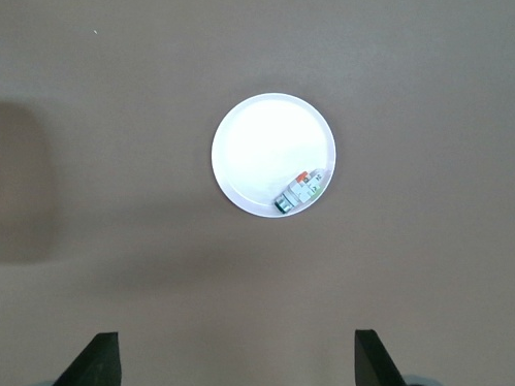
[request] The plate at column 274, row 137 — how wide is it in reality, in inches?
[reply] 7.2in.
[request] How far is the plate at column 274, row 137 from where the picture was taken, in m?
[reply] 0.602m.
